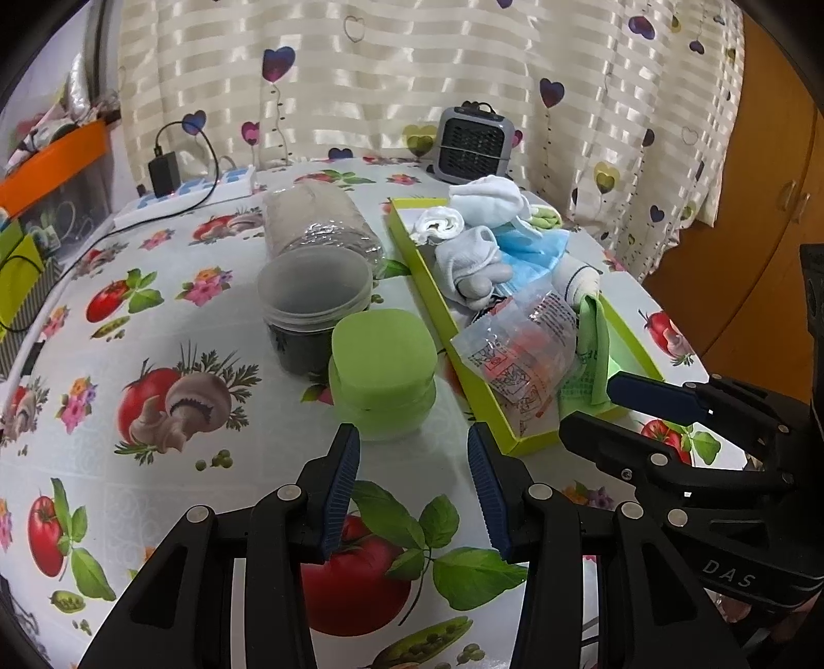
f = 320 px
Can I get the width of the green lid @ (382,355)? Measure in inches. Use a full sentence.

The estimated width of the green lid @ (382,355) is 1.6 in.

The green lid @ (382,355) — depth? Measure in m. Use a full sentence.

From where the picture was taken, the green lid @ (382,355) is about 0.127 m away.

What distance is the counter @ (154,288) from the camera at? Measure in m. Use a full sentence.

The estimated depth of the counter @ (154,288) from the camera is 0.216 m.

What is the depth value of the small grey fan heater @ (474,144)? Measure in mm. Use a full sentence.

The small grey fan heater @ (474,144) has a depth from the camera of 368 mm.

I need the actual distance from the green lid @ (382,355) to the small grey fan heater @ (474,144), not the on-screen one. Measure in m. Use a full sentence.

Measured point to point, the green lid @ (382,355) and the small grey fan heater @ (474,144) are 0.387 m apart.

